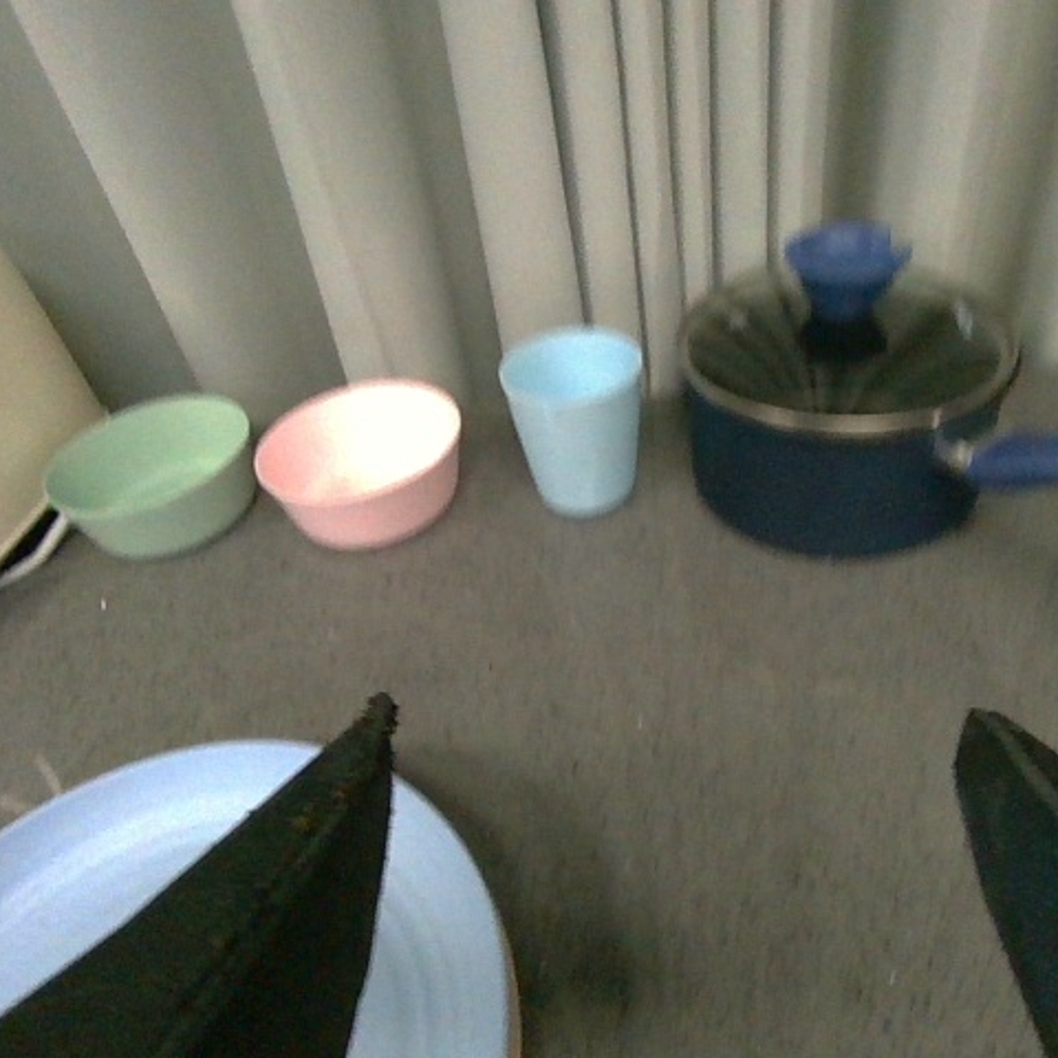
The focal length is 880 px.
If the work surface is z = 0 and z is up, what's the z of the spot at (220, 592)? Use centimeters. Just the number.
0.0
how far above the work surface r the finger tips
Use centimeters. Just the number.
22.1
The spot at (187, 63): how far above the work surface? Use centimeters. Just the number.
22.4
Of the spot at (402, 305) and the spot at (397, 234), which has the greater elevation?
spot at (397, 234)
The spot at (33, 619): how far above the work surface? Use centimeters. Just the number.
0.0
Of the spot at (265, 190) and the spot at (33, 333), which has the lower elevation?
spot at (33, 333)
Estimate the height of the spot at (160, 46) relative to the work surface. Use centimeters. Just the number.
23.4
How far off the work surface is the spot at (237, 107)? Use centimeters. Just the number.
19.8
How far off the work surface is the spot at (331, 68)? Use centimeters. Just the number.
21.7
